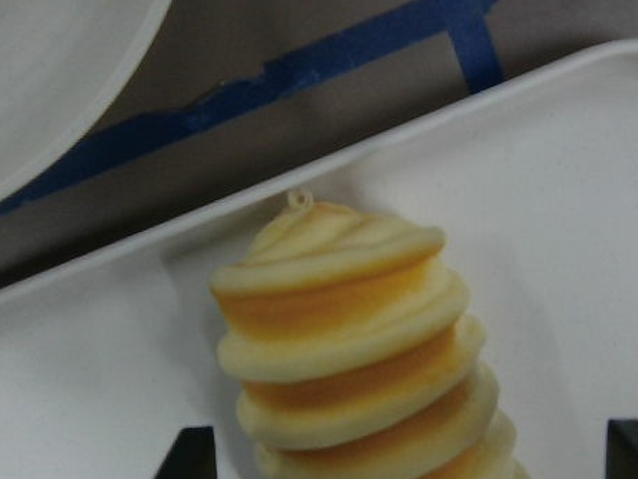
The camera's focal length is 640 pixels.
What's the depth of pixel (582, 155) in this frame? About 0.169 m
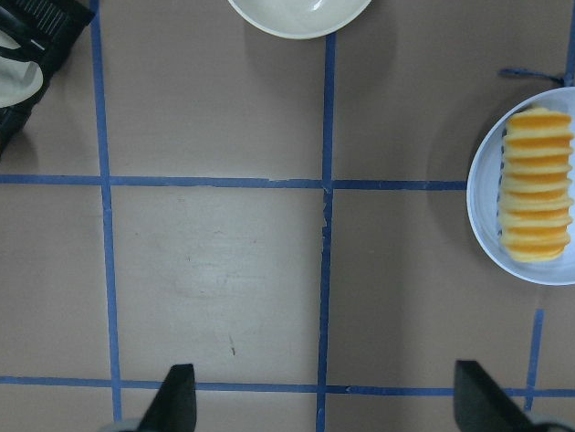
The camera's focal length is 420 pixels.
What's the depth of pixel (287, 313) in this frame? About 0.477 m
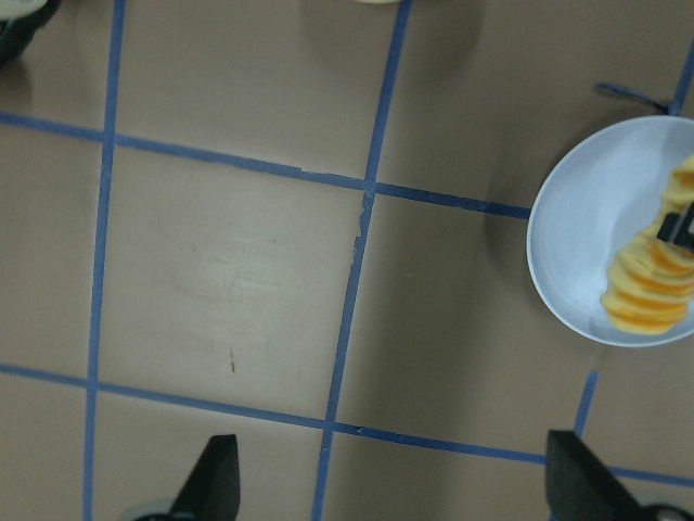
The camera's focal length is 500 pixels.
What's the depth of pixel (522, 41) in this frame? About 0.421 m
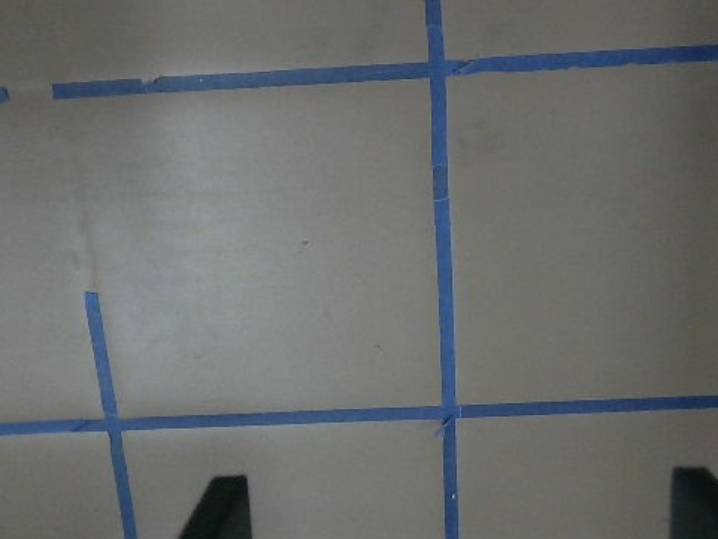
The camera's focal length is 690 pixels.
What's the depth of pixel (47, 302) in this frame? About 0.503 m
